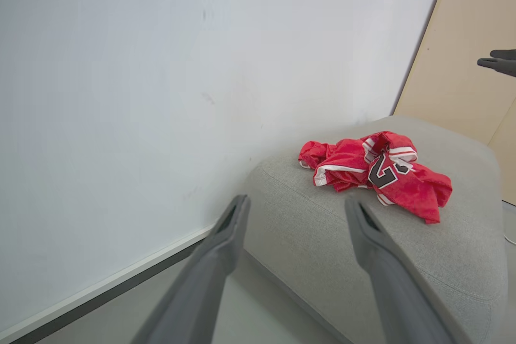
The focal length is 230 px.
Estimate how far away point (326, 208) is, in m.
0.449
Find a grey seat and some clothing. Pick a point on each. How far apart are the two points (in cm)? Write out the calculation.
Grey seat: pixel (297, 238), depth ≈ 46.8 cm
Clothing: pixel (365, 163), depth ≈ 43.8 cm
Offset across the image ≈ 19.5 cm
Depth offset = 46.8 − 43.8 = 3.0 cm
Total distance = √(offset across the image² + depth offset²) = √(19.5² + 3.0²) = 19.7 cm
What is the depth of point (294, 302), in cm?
60.9
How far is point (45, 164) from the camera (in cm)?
33.5
